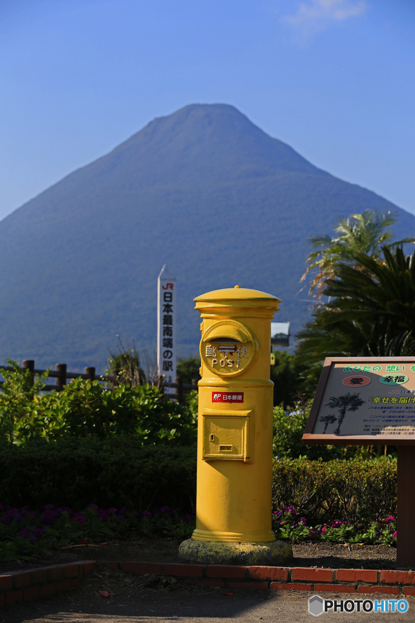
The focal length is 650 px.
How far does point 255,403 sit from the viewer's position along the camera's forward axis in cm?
483

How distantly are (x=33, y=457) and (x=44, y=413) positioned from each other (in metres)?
1.42

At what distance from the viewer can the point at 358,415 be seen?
469 centimetres

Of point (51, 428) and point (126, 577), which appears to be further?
point (51, 428)

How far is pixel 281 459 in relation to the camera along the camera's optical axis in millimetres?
6246

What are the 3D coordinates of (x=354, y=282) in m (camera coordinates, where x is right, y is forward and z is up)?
(1.98, 8.75, 0.39)

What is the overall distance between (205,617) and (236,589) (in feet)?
1.92

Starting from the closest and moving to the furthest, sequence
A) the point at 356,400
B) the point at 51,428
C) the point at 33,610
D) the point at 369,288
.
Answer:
the point at 33,610, the point at 356,400, the point at 51,428, the point at 369,288

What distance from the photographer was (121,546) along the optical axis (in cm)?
515

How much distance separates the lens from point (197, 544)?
15.6 ft

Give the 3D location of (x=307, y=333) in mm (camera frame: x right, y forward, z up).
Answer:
(1437, 9367, -311)

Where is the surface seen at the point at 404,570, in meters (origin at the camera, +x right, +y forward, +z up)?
(1.31, 4.31, -1.72)

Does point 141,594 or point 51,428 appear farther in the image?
point 51,428

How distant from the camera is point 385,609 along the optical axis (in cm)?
406

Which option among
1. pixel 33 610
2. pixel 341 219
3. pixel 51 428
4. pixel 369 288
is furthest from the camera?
pixel 341 219

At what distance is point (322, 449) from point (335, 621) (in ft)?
12.3

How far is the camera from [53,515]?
5.29 meters

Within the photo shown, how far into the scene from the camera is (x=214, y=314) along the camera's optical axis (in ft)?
16.2

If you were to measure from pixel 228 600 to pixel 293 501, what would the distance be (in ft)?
5.67

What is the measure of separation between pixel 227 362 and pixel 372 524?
204cm

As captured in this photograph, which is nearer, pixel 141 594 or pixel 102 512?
pixel 141 594

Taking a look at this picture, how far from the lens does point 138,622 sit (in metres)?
3.74

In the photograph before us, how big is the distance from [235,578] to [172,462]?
156 cm
